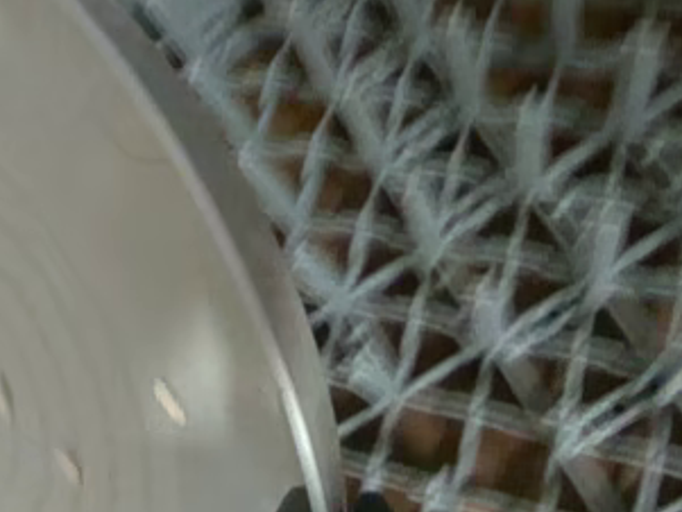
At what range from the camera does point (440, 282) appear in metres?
0.36

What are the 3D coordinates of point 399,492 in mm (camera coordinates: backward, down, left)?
(-341, 110, -27)

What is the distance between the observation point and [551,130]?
0.37m

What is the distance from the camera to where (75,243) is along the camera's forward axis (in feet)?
0.46

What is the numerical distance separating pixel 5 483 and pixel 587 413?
250 millimetres

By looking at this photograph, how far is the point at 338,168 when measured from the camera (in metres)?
0.39

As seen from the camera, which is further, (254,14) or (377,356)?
(254,14)

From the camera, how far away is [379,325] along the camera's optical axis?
0.36 metres

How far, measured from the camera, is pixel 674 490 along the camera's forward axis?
31.2 centimetres

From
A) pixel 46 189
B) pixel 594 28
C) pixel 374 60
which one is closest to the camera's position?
pixel 46 189

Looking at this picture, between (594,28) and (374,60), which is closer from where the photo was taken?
(594,28)

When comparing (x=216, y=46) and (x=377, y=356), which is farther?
(x=216, y=46)

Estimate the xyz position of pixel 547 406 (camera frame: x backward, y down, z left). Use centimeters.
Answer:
(-33.4, 6.8, -9.3)

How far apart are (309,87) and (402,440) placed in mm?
197

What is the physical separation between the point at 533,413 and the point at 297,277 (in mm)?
133

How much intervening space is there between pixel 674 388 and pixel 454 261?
0.11 m

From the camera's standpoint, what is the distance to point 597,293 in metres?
0.34

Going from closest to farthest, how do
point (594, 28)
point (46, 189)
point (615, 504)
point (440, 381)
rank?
point (46, 189), point (615, 504), point (440, 381), point (594, 28)

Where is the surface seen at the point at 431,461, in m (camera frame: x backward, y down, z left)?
(-0.341, 0.095, -0.042)

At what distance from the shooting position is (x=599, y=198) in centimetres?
35.2

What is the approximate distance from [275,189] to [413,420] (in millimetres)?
143

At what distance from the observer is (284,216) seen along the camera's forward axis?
39.3cm

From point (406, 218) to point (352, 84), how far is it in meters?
0.08
